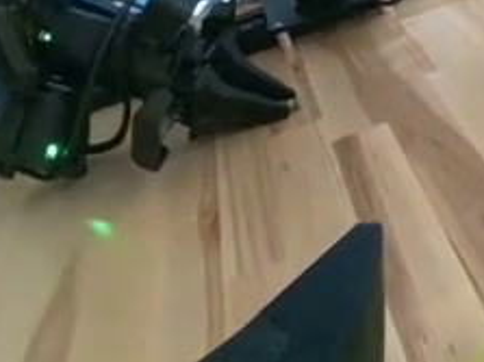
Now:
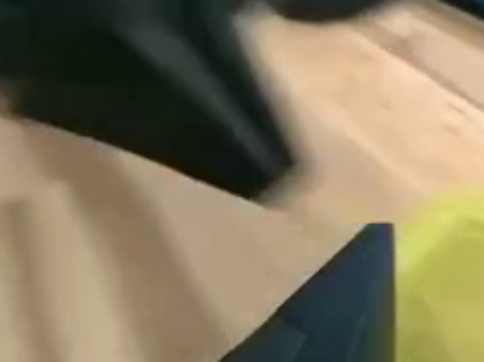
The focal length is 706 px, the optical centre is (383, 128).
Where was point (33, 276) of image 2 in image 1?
[371, 206]
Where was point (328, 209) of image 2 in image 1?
out of view
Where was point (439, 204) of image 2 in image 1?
out of view
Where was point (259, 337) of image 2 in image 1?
on the gripper
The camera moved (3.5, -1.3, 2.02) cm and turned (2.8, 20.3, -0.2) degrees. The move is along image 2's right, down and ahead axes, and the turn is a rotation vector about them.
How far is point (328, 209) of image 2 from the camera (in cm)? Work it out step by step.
Same point in image 1: out of view, so can't triangulate
Depth ≈ 41.5 cm
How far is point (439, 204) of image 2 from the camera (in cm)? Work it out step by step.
Same point in image 1: out of view, so can't triangulate
Depth ≈ 40.8 cm
